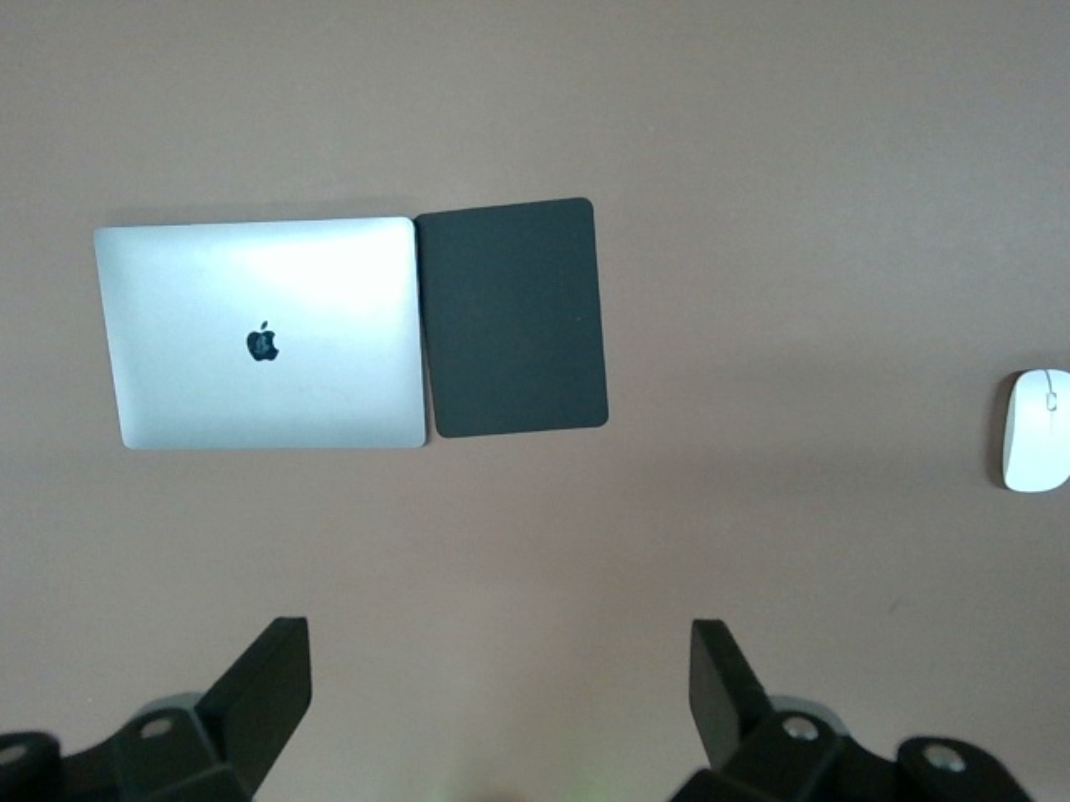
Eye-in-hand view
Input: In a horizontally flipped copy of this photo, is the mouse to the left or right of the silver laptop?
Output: left
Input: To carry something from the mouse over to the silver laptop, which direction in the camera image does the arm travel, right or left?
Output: left
